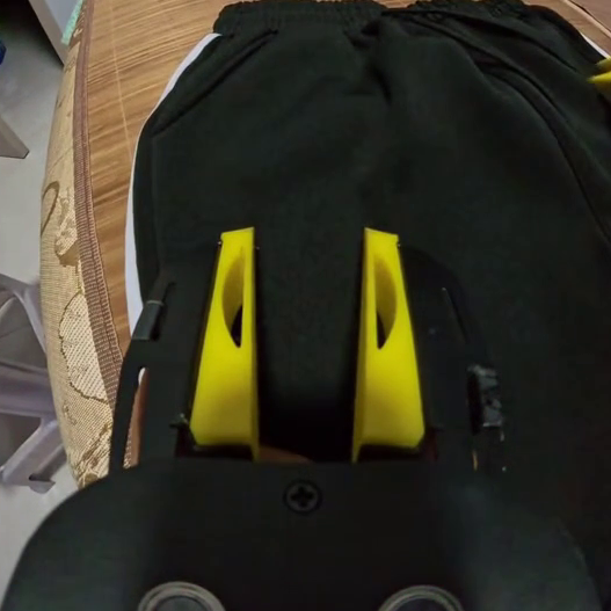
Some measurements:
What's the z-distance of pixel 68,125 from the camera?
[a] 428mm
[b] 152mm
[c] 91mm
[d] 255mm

d

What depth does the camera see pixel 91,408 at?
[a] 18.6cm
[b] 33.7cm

a

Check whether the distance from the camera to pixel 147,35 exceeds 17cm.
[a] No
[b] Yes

b

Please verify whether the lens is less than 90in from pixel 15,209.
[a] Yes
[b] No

a

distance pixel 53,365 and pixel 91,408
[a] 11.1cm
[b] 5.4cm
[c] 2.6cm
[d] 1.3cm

b

